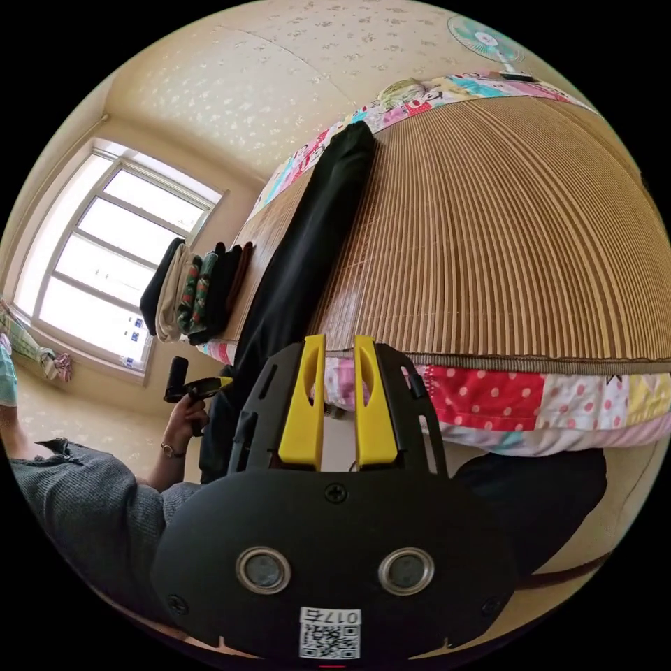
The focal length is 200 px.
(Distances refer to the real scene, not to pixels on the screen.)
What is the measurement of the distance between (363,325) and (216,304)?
25.60 inches

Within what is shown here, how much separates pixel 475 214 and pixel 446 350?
0.194 metres

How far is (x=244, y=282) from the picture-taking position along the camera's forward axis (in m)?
0.716

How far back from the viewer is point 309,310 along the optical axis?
343 millimetres

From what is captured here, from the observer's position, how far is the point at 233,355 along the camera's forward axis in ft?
1.845

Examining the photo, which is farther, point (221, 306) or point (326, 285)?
point (221, 306)

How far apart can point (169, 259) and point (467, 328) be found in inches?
39.75

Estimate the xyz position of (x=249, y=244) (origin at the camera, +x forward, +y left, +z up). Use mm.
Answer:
(820, 415, 472)

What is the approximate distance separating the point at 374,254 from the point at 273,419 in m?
0.286

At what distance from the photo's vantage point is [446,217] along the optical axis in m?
0.214

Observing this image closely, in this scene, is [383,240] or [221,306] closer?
[383,240]

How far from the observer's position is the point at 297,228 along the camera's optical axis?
1.518 feet

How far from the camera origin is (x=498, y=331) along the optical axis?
14.7 cm

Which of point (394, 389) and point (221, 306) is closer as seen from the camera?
point (394, 389)

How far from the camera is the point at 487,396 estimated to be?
145 millimetres

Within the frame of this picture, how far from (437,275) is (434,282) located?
0.033ft

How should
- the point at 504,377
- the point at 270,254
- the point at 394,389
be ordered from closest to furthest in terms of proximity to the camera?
the point at 394,389 → the point at 504,377 → the point at 270,254

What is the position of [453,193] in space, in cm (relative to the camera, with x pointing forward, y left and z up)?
(21.6, -17.9, 22.8)

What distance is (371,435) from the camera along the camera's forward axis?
66 mm

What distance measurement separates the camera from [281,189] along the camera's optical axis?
921 mm

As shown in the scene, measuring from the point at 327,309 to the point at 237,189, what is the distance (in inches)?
89.66

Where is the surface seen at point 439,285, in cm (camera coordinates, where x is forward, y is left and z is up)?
(19.9, -11.9, 6.6)

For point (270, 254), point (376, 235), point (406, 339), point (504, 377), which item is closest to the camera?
point (504, 377)
